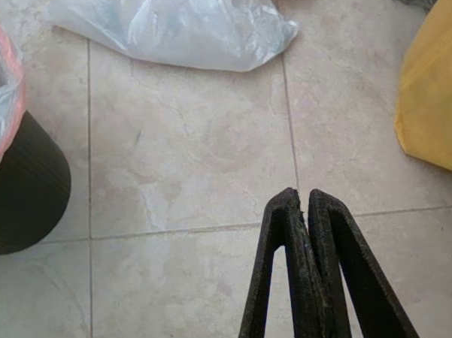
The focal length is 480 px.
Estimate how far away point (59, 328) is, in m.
0.66
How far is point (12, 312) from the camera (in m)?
0.67
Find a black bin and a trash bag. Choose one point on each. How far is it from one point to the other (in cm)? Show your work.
Black bin: at (13, 209), depth ≈ 57.9 cm
Trash bag: at (174, 7), depth ≈ 67.0 cm
Offset in the image plane ≈ 33.4 cm
Depth offset = 67.0 - 57.9 = 9.1 cm
Distance = √(offset in the image plane² + depth offset²) = √(33.4² + 9.1²) = 34.6 cm
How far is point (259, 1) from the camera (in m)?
0.68
